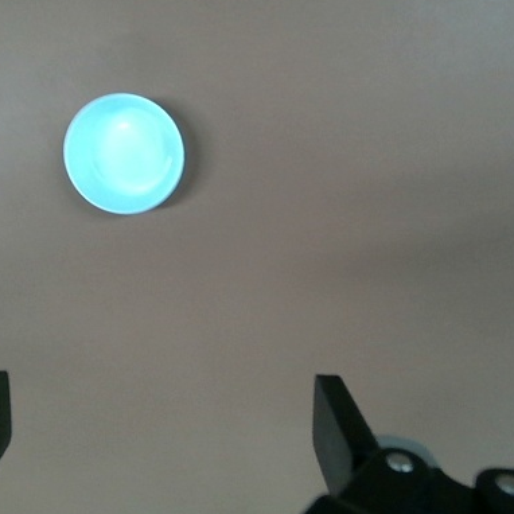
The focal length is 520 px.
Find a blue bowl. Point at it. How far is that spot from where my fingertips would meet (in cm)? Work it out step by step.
Where the fingertips would meet: at (166, 386), depth ~ 16.4 cm
Blue bowl: at (124, 155), depth ~ 56.2 cm
Ahead = object depth - fingertip depth = 56.2 - 16.4 = 39.8 cm
Right of the fingertips ~ -7.2 cm
Down from the fingertips ~ -10.5 cm
Distance = sqrt(ahead**2 + right**2 + down**2) = sqrt(39.8**2 + (-7.2)**2 + (-10.5)**2) = 41.8 cm
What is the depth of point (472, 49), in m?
0.527
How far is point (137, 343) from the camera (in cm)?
59.5
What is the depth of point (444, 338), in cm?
57.3
